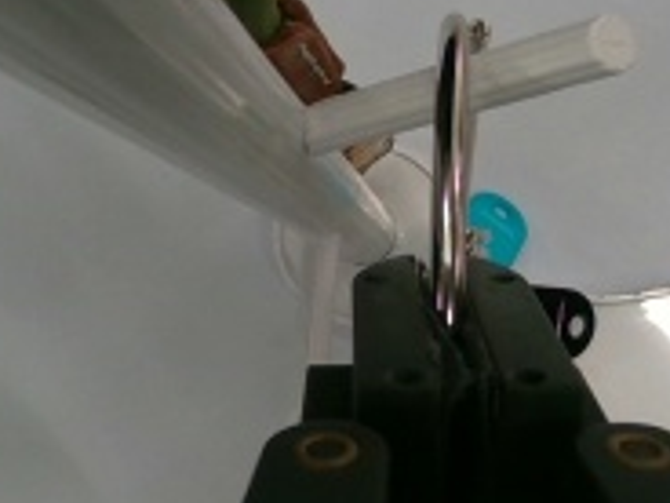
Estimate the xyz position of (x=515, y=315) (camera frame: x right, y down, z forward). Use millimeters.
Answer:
(22, 8, 94)

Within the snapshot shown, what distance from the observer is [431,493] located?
0.079 meters

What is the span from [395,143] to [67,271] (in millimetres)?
123

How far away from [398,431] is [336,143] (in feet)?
0.183

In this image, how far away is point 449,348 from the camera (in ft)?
0.316

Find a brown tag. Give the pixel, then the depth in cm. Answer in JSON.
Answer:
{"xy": [304, 60], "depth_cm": 13.2}

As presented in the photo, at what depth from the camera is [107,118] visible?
0.289ft

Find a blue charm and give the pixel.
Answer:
(493,227)

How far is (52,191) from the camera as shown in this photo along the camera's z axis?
285 millimetres

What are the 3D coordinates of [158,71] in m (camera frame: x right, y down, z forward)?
(-0.017, -0.018, 0.080)

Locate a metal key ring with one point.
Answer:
(446,143)

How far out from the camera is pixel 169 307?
0.272m

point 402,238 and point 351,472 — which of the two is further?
point 402,238

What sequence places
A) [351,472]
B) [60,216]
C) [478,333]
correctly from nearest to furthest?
[351,472] < [478,333] < [60,216]

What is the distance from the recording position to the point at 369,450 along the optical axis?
0.236 ft

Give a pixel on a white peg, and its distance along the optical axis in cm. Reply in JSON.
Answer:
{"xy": [507, 71], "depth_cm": 8.0}

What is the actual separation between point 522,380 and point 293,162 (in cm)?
5.9

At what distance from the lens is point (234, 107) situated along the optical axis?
0.323 ft

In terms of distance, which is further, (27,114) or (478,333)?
(27,114)

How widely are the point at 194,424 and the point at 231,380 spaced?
1.9 cm

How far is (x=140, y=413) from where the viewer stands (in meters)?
0.271
